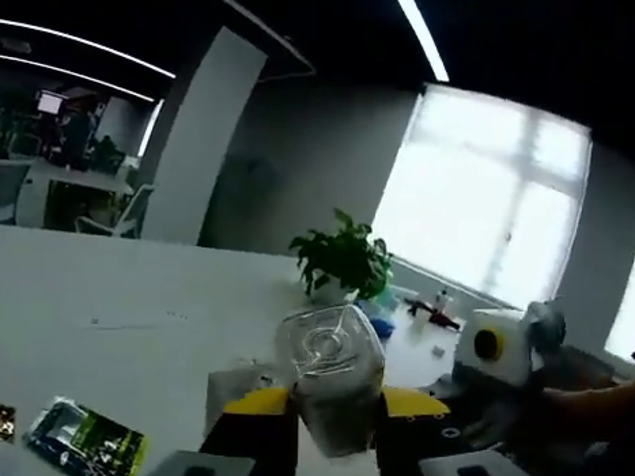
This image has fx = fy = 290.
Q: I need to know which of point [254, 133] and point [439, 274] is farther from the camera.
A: point [254, 133]
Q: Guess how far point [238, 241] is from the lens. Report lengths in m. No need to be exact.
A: 3.5
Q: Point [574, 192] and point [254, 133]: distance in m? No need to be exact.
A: 3.7
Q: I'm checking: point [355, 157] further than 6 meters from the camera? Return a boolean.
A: False
